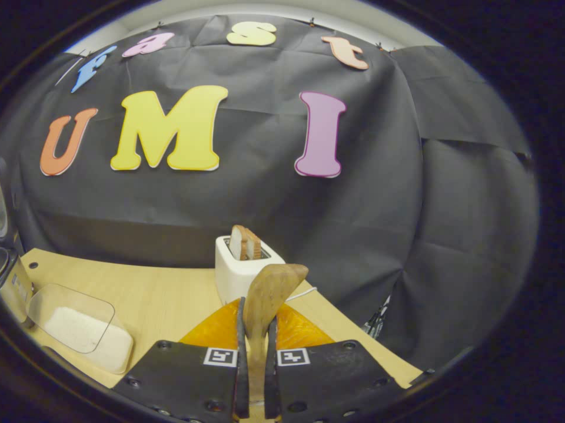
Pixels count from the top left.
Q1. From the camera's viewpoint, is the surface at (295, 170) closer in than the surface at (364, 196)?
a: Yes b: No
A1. a

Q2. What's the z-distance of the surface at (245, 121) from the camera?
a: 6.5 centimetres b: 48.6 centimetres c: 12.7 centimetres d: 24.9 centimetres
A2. b

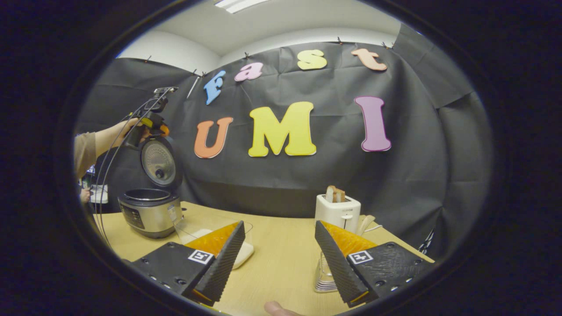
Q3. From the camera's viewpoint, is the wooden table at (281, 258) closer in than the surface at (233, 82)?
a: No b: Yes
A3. b

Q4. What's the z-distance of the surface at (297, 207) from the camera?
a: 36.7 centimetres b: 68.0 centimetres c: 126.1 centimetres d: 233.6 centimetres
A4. b

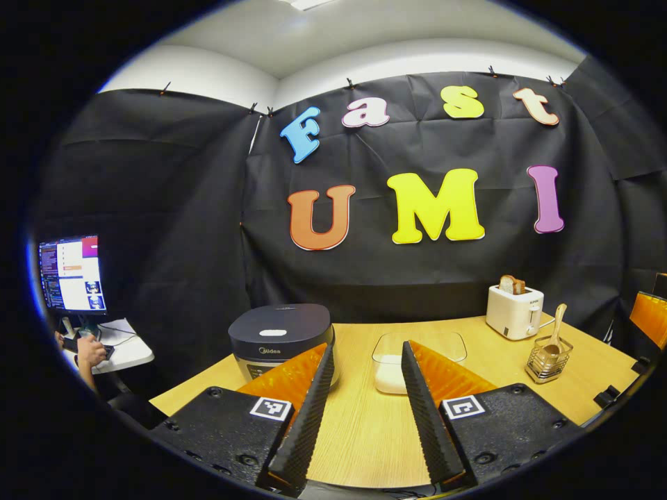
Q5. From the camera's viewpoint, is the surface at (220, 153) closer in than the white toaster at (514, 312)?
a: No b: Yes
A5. a

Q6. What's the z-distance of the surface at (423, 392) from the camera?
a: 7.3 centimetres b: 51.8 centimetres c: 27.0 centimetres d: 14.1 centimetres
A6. a

